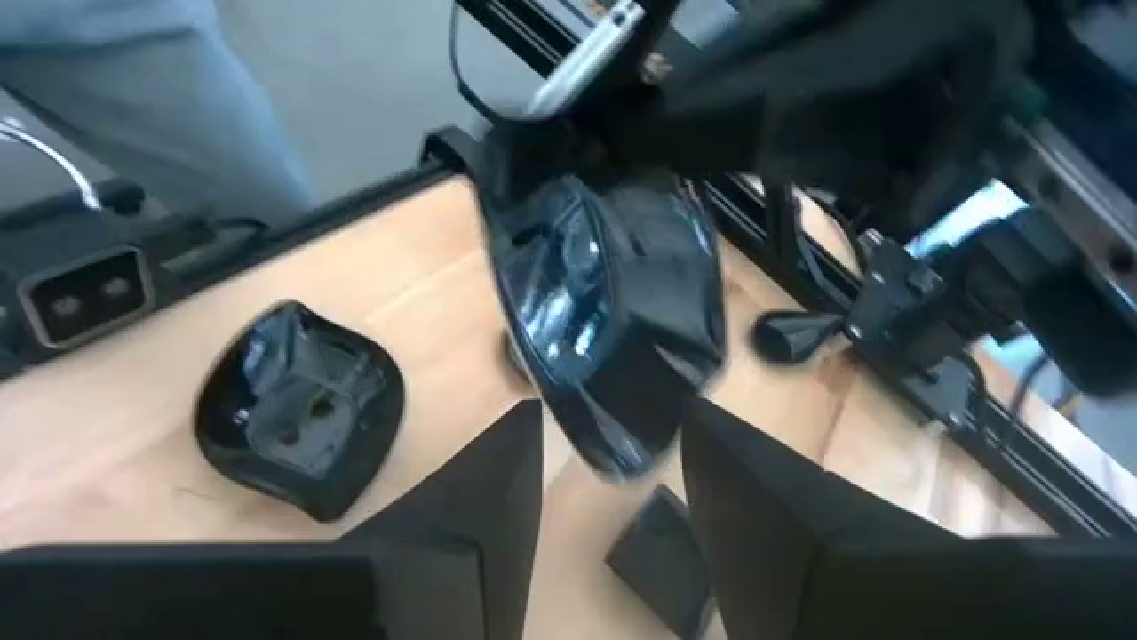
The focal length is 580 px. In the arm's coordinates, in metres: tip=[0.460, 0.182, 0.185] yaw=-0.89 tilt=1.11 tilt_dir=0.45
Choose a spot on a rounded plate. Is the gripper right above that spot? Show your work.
Rounded plate: at (613, 320)
Where the gripper would land: (400, 632)
Error right in the picture ≈ 0.000 m
Error up in the picture ≈ 0.026 m
Picture right, in the arm's axes = (cos(yaw), sin(yaw)) = (cos(-0.89), sin(-0.89)) = (0.629, -0.777)
Picture up, in the arm's axes = (-sin(yaw), cos(yaw)) = (0.777, 0.629)
Move = error right · picture right + error up · picture up = 0.000 · (0.629, -0.777) + 0.026 · (0.777, 0.629) = (0.020, 0.016) m
Goal = tip + move = (0.460, 0.182) + (0.020, 0.016) = (0.480, 0.198) m
Length of the move = √(0.020² + 0.016²) = 0.026 m
Lined up (within 0.02 m)? 0.026 ≥ 0.02, so no
